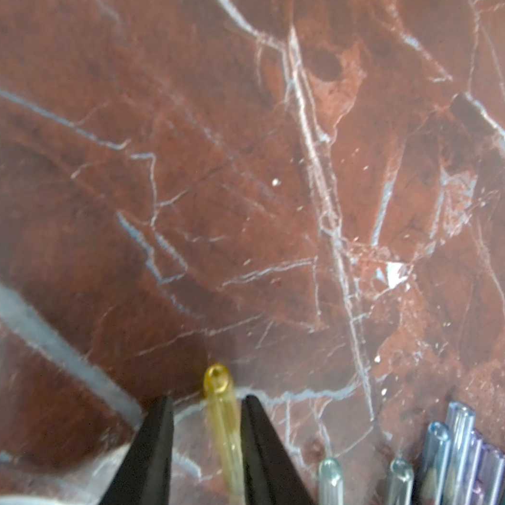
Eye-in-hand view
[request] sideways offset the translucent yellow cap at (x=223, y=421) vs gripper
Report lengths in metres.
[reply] right 0.006 m
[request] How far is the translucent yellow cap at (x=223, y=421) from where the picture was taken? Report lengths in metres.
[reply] approximately 0.104 m
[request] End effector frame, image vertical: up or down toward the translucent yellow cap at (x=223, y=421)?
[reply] down
